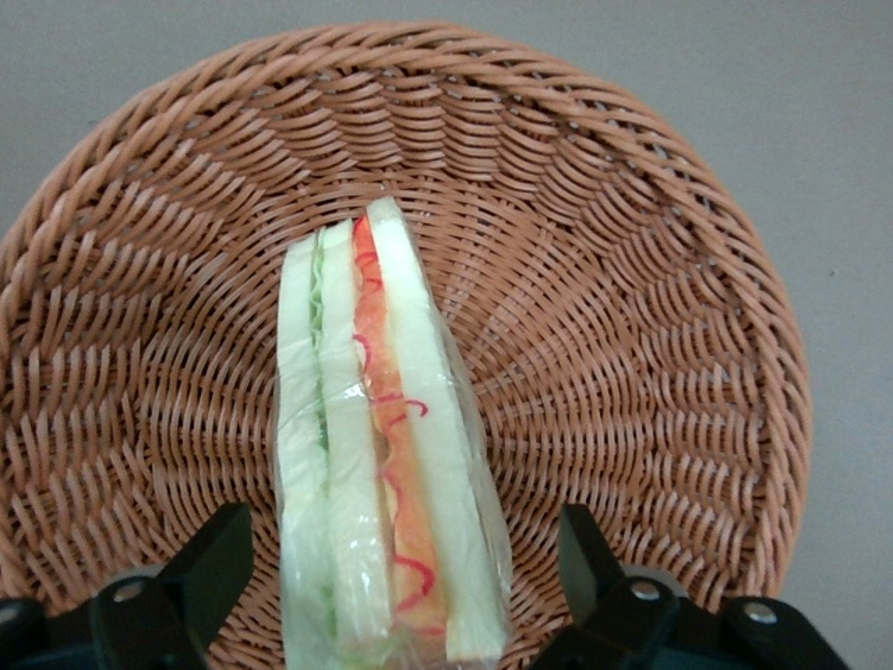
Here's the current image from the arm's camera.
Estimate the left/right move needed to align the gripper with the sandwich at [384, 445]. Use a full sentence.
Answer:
The left/right gap between the gripper fingers and the sandwich at [384, 445] measures 0.5cm to the left.
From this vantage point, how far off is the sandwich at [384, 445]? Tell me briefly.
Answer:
The camera depth at the sandwich at [384, 445] is 13.6cm.
